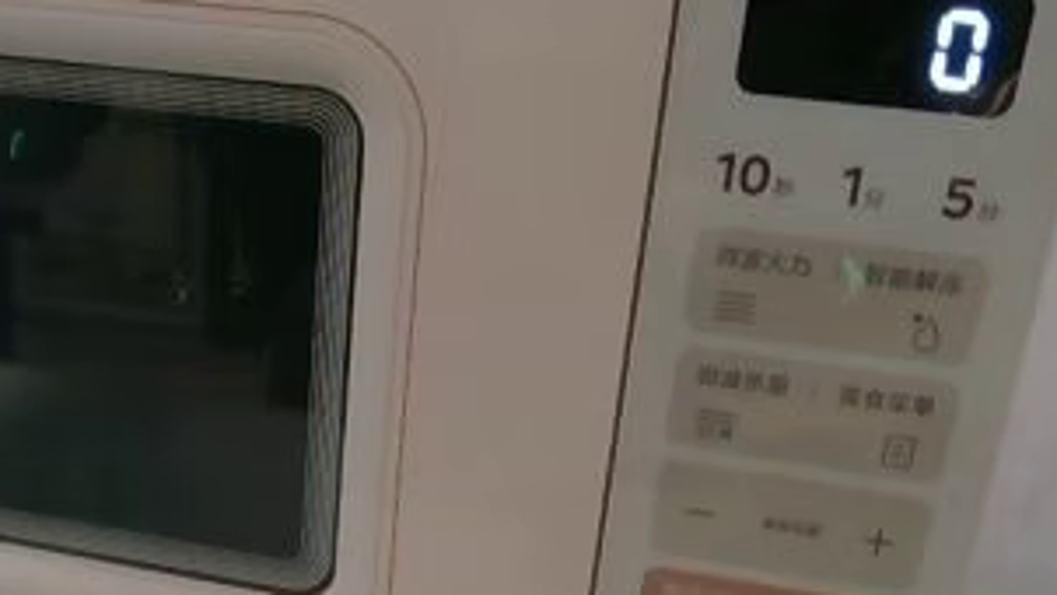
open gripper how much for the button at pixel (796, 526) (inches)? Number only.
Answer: 0.9
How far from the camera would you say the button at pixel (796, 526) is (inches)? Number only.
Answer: 12.2
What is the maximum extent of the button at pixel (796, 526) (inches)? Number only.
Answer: 2.3
